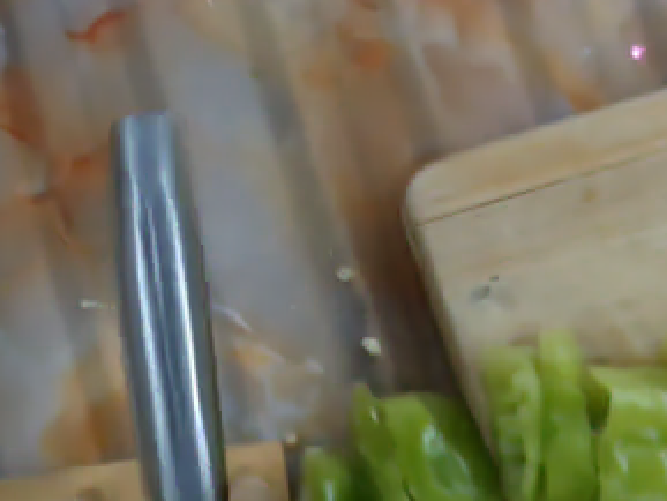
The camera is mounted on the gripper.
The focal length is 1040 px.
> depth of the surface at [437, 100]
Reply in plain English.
Along the camera's viewing axis, the surface at [437, 100] is 34.4 centimetres out.
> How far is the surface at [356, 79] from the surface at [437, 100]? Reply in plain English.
The distance from the surface at [356, 79] to the surface at [437, 100] is 2.7 centimetres.
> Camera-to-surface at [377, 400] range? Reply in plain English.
The photo places the surface at [377, 400] at a depth of 30.5 centimetres.
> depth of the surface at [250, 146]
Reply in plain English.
The surface at [250, 146] appears at a camera distance of 33.6 centimetres.
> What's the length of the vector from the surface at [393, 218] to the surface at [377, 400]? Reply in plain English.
The actual distance between the surface at [393, 218] and the surface at [377, 400] is close to 6.2 centimetres.
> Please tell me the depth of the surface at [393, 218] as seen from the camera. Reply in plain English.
The depth of the surface at [393, 218] is 33.6 centimetres.
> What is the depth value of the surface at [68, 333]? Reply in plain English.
Measured from the camera, the surface at [68, 333] is 32.0 centimetres away.
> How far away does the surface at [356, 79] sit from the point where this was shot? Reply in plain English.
The surface at [356, 79] is at a depth of 34.4 centimetres.
